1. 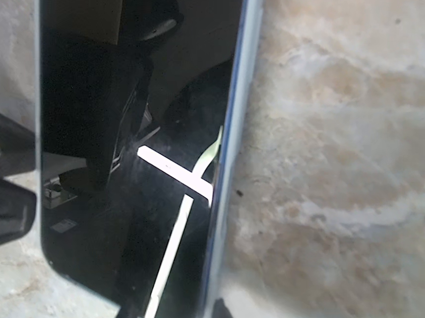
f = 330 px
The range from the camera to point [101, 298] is 5.1 inches.
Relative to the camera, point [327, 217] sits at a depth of 4.0 inches.
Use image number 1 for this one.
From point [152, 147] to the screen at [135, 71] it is 0.9 inches.
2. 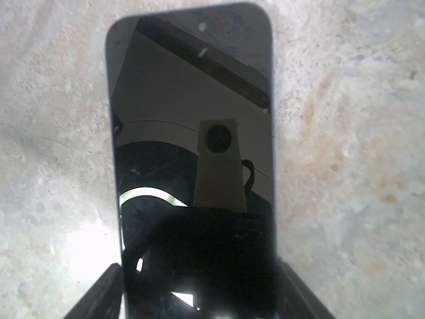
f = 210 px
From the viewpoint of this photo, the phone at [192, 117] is 3.5 inches away.
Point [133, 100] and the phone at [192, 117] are 1.1 inches apart.
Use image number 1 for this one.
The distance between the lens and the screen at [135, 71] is 3.9 inches.
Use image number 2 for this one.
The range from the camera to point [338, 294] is 4.0 inches.
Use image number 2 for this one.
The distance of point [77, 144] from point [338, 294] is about 5.6 inches.
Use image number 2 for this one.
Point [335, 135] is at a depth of 3.8 inches.
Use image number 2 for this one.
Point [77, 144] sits 3.9 inches from the camera.
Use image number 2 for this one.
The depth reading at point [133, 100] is 3.5 inches.
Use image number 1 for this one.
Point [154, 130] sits 4.1 inches from the camera.
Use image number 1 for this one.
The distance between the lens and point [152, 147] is 4.1 inches.
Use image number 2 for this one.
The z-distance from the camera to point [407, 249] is 3.9 inches.
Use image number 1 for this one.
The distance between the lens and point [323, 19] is 3.5 inches.
